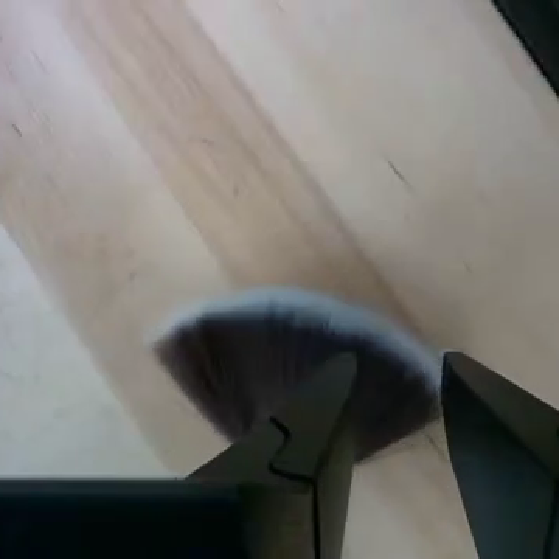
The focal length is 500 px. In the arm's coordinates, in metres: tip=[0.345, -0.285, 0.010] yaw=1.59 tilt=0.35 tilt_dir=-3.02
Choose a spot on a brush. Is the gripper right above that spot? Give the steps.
Brush: pixel (297, 365)
Going straight down, the gripper lands at: (398, 360)
Gap right in the image ≈ -0.025 m
Gap up in the image ≈ -0.002 m
Image right, in the arm's axes = (cos(yaw), sin(yaw)) = (cos(1.59), sin(1.59)) = (-0.019, 1.000)
Image up, in the arm's axes = (-sin(yaw), cos(yaw)) = (-1.000, -0.019)
Move = gap right × image right + gap up × image up = -0.025 × (-0.019, 1.000) + (-0.002) × (-1.000, -0.019) = (0.002, -0.025) m
New position = tip + move = (0.345, -0.285) + (0.002, -0.025) = (0.347, -0.310) m
Distance to move = √(0.002² + (-0.025)²) = 0.025 m
Lined up (within 0.02 m)? 0.025 ≥ 0.02, so no
